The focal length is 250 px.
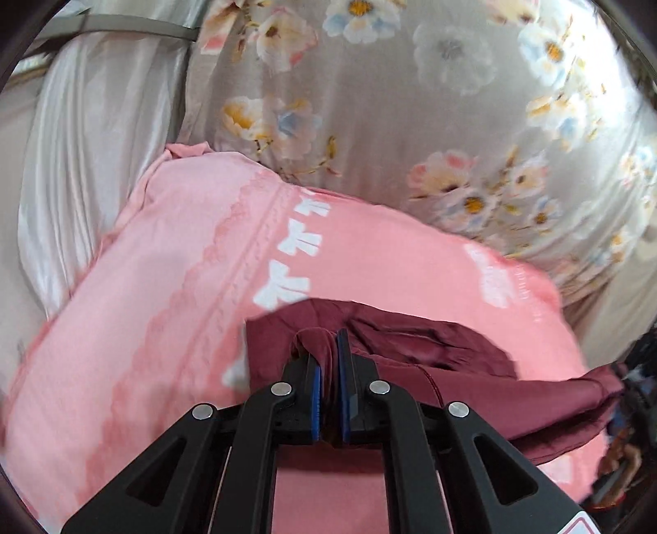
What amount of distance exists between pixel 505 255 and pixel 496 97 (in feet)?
2.019

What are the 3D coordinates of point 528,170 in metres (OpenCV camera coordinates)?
(0.611, -0.322, 0.551)

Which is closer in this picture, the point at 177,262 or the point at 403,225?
the point at 177,262

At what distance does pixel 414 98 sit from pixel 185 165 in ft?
1.874

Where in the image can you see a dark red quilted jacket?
(452,370)

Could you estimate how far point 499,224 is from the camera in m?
0.734

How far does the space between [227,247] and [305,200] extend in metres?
0.286

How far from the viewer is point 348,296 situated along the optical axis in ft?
1.605

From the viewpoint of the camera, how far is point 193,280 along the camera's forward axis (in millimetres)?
394

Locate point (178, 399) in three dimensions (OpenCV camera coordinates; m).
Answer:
(-0.188, 0.154, 0.250)

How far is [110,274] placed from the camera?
325 mm

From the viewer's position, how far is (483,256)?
2.591ft

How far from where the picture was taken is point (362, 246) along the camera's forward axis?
616mm

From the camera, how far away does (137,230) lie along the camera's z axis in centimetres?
40.6

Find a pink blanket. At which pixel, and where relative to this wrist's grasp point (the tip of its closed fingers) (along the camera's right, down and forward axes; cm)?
(173, 329), offset (-22.9, 4.4, 18.6)

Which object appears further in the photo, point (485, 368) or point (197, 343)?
point (485, 368)

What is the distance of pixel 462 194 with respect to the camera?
67.1 cm

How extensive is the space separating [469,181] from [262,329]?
673 mm

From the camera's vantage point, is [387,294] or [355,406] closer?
[355,406]
